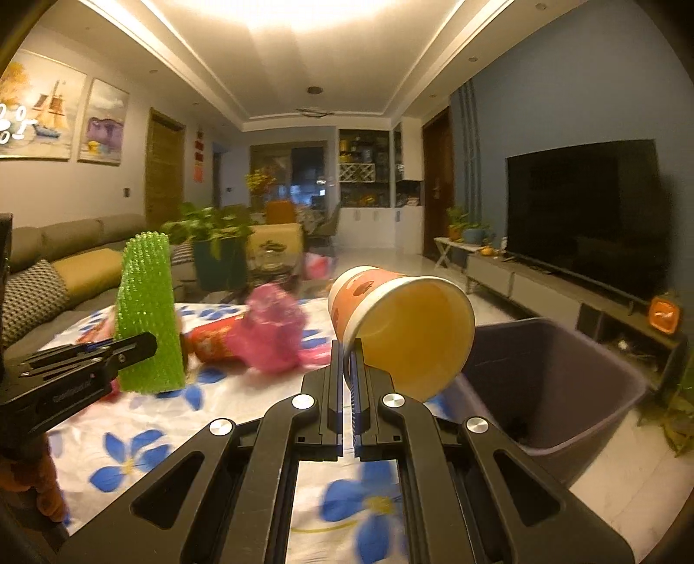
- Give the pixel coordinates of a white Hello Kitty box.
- I don't see any white Hello Kitty box in this image.
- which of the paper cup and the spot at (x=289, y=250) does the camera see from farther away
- The spot at (x=289, y=250)
